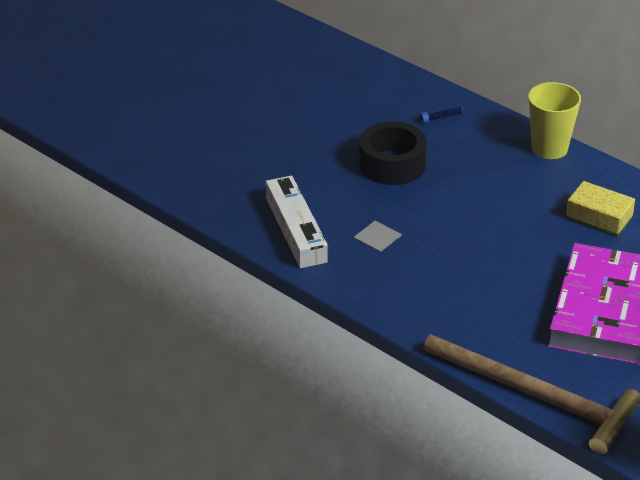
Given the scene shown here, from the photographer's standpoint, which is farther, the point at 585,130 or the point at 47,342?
the point at 47,342

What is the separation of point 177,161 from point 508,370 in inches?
28.14

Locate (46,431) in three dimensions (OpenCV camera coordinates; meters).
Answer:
(-0.572, 0.401, 3.523)

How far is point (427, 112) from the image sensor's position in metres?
2.839

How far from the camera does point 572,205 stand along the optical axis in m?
2.591

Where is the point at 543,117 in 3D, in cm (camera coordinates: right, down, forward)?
(35.5, -19.5, 267.7)

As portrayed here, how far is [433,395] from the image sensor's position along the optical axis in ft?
11.803

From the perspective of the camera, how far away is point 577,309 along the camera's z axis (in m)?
2.402

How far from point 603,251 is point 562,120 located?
0.897 feet

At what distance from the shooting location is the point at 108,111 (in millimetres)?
2848

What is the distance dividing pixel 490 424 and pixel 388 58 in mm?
934

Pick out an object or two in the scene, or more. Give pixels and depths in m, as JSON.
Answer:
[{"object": "box", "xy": [296, 222], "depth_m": 2.555}, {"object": "hammer", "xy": [545, 391], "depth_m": 2.292}]

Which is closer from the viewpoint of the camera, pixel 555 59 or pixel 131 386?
pixel 555 59

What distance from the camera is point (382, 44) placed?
3.452m

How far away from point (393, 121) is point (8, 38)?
0.757 meters

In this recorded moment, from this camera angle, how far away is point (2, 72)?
2.941 metres

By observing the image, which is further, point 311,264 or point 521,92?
point 521,92

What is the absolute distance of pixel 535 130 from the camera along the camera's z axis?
271.0 cm
